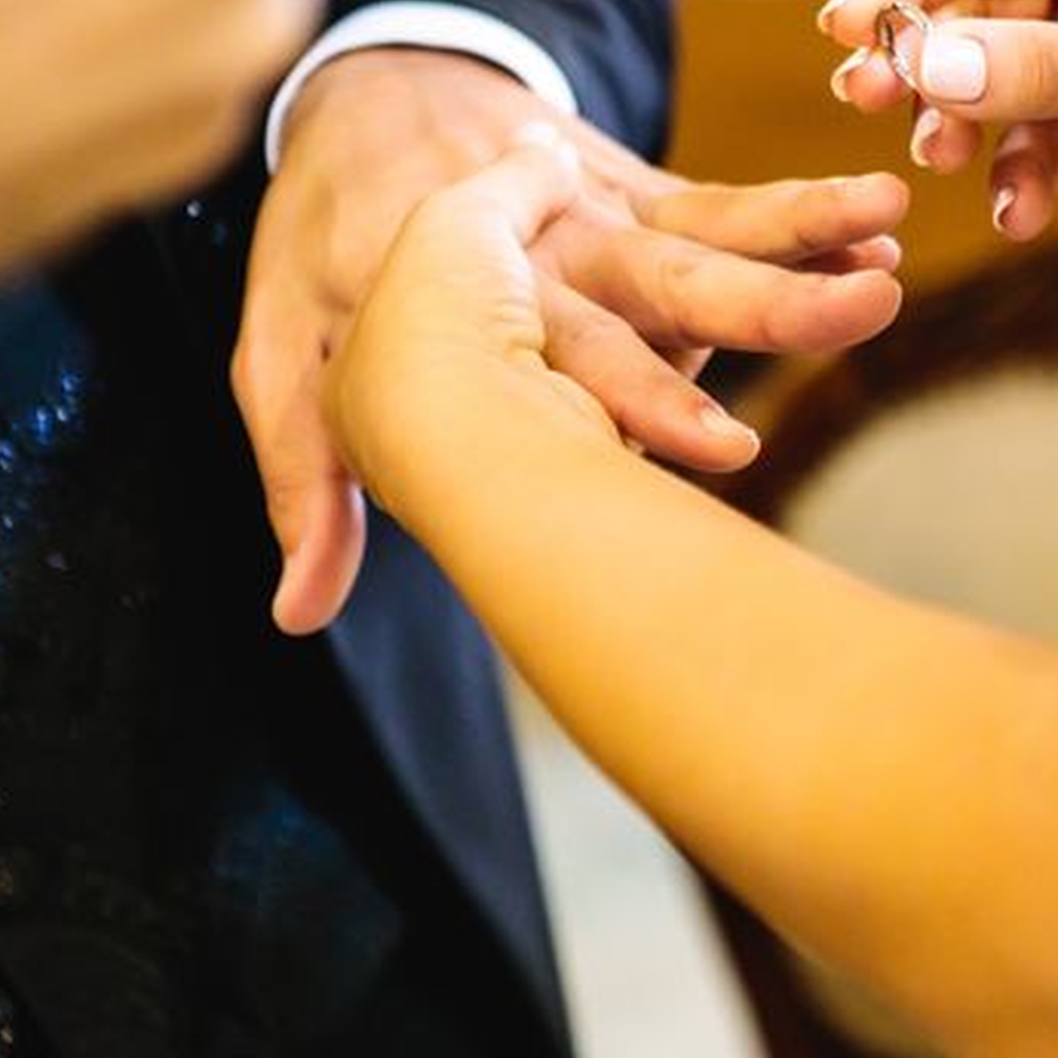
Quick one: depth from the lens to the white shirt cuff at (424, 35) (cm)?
93.0
